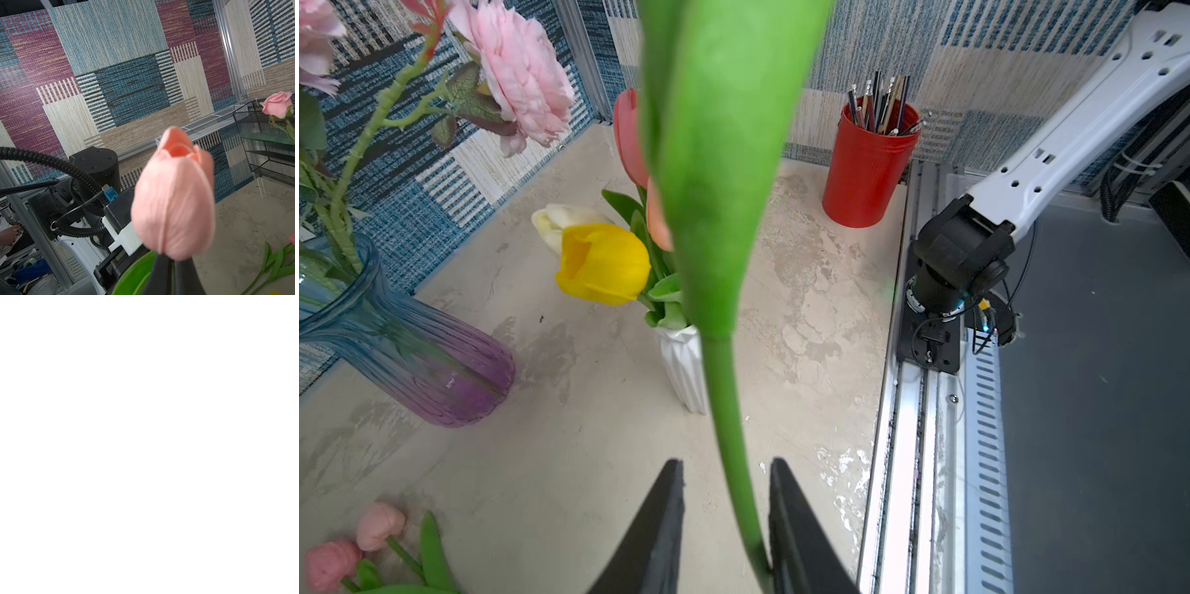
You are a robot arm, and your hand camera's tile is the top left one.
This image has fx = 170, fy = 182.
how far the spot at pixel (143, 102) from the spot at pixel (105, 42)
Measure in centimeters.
The straight-line distance between the spot at pixel (143, 102) and the spot at pixel (105, 42) is 25.0 centimeters.

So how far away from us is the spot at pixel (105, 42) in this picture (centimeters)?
The distance between the lens and the spot at pixel (105, 42) is 67.2 centimeters.

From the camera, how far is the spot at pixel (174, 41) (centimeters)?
In this image, the depth of the spot at pixel (174, 41) is roughly 71.4 centimeters.

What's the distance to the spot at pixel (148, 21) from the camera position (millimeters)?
The spot at pixel (148, 21) sits 686 millimeters from the camera.

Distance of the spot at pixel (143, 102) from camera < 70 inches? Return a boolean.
true

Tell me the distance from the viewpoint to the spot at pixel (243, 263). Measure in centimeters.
From where the picture was taken, the spot at pixel (243, 263) is about 48.3 centimeters away.

